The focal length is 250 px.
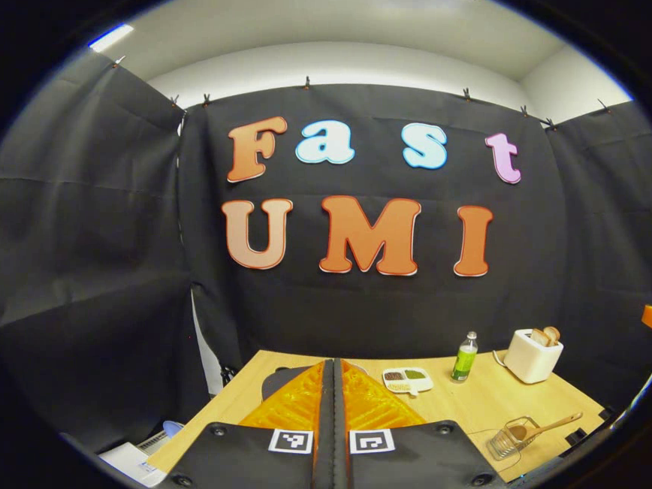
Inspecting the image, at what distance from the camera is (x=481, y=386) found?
51.8cm

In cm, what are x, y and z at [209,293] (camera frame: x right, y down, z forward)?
(-52.6, 24.4, 97.6)

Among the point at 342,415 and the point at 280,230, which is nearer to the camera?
the point at 342,415

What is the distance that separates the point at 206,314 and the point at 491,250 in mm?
1271

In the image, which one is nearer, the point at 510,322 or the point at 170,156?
the point at 510,322

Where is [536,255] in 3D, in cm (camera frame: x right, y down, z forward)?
(92.6, 3.9, 75.6)

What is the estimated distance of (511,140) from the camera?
76.7 centimetres

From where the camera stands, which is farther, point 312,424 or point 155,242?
point 155,242

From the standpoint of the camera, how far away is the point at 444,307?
82.4 centimetres

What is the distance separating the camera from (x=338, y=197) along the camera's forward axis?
868mm

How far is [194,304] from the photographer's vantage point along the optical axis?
96.0 cm

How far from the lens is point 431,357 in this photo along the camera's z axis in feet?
2.715

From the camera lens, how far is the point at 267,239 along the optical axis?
904 mm

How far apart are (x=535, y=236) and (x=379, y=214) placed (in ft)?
2.411

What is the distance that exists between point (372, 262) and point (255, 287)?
0.474 meters

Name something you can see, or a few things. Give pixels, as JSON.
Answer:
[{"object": "rice cooker", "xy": [282, 380]}]

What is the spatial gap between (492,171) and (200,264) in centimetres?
133.8

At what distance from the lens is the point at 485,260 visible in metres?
0.800
